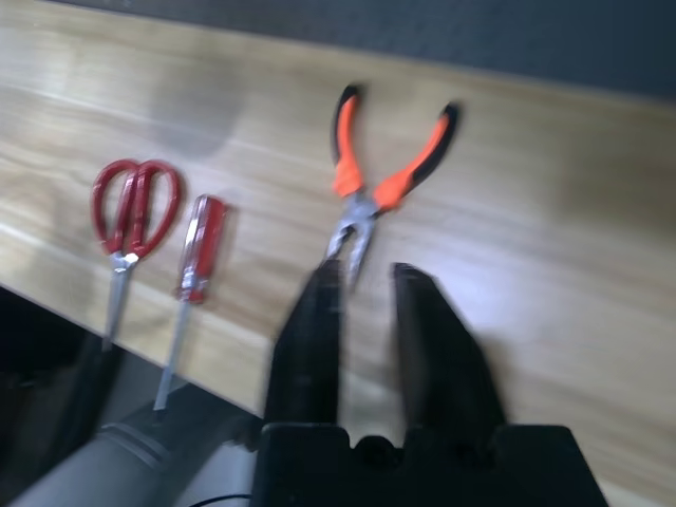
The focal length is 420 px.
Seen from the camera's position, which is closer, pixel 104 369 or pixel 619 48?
pixel 619 48

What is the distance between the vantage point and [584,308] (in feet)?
0.867

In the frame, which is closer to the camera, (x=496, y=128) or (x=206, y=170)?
(x=496, y=128)

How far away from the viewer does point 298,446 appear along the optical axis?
62mm

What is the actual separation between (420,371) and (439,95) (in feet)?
0.877

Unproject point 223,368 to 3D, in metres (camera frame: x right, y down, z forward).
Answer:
(-0.086, 0.089, 0.329)

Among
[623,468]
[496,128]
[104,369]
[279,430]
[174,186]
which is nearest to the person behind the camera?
[279,430]

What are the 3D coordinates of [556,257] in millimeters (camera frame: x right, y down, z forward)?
(145, 1, 274)

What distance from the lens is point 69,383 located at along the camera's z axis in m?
1.086

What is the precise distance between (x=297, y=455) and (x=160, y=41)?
45.3 cm

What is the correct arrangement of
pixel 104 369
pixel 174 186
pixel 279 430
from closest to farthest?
1. pixel 279 430
2. pixel 174 186
3. pixel 104 369

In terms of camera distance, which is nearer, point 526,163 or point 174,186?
point 526,163

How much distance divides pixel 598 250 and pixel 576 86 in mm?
112

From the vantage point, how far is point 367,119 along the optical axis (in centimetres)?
32.9

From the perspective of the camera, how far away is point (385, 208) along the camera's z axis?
302 millimetres

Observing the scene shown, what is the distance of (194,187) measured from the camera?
0.366 metres

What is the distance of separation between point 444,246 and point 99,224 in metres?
0.301

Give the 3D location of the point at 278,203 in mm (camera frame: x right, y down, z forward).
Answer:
(-45, -42, 340)

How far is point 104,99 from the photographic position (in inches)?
16.42

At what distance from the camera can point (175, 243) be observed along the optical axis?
14.27 inches

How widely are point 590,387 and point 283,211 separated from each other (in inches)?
9.55

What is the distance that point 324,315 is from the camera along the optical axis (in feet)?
0.346

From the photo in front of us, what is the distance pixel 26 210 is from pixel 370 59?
14.39 inches
